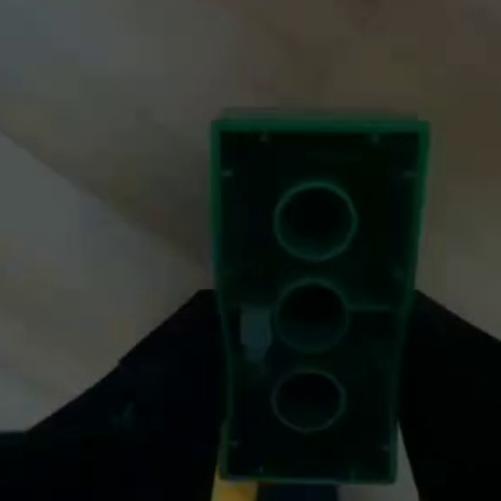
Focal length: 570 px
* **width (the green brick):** 3.0 cm
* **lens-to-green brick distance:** 8.9 cm
